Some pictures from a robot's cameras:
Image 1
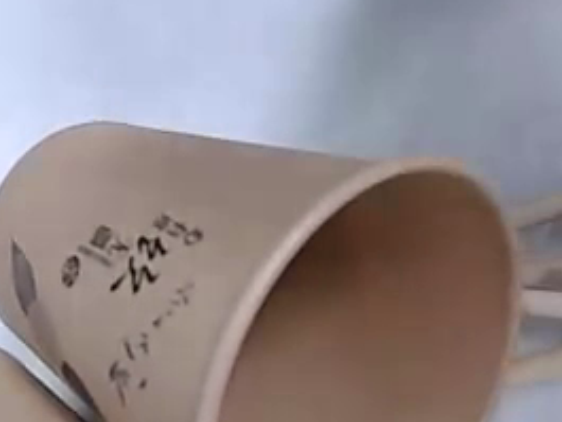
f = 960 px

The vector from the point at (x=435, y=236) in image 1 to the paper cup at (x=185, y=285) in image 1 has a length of 2.2 inches.
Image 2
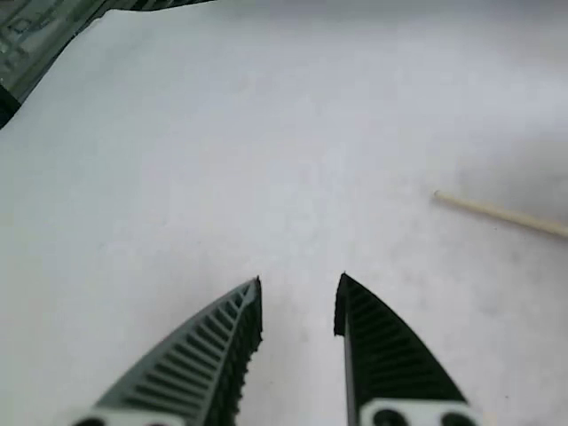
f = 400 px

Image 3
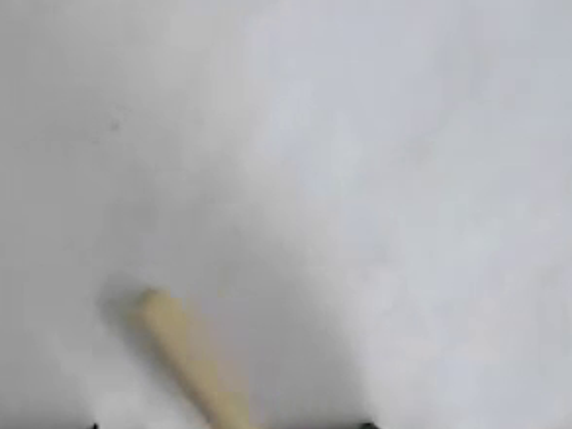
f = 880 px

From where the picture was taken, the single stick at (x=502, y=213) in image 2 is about 8.5 inches away.
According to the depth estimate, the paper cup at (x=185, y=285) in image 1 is 5.3 inches from the camera.
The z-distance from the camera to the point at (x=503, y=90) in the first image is 8.9 inches.
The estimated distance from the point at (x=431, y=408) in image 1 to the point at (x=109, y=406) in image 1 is 2.5 inches.
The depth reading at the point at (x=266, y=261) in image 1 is 4.9 inches.
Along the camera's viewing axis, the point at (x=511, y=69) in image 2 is 10.8 inches out.
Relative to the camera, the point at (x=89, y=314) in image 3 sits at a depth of 5.0 inches.
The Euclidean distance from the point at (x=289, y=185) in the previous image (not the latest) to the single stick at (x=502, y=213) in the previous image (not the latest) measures 5.1 inches.
